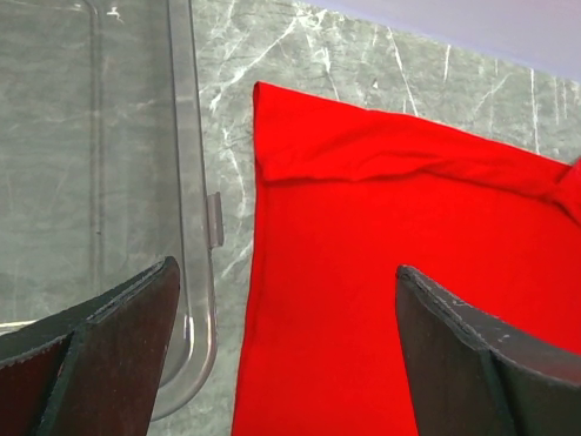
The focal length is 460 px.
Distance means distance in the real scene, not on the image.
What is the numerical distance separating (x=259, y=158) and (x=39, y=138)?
0.172 m

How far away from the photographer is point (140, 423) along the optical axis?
119 mm

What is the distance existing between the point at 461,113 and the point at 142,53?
364mm

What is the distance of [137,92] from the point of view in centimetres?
39.6

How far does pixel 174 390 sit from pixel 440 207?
0.336 metres

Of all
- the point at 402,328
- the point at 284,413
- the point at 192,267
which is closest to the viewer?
the point at 402,328

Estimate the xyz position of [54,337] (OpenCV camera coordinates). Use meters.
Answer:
(-0.043, 0.022, 0.085)

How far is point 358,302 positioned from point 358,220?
78 millimetres

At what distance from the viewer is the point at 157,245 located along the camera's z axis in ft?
1.173

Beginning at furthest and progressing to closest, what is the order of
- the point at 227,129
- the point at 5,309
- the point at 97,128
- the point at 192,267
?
1. the point at 227,129
2. the point at 97,128
3. the point at 5,309
4. the point at 192,267

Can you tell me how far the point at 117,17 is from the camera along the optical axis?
414mm

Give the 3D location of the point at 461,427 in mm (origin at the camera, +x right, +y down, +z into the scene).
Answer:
(33, 40, 86)

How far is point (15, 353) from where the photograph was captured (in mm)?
77

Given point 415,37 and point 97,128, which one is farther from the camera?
point 415,37

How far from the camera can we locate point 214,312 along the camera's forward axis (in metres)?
0.265

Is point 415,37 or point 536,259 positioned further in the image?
point 415,37

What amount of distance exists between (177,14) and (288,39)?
0.177 metres

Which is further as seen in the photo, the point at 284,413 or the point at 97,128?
the point at 97,128

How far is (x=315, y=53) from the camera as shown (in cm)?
49.1

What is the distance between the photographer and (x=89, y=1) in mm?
410

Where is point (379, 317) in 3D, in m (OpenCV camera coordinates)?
(0.079, 0.088, 0.405)

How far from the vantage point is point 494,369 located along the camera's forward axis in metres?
0.073
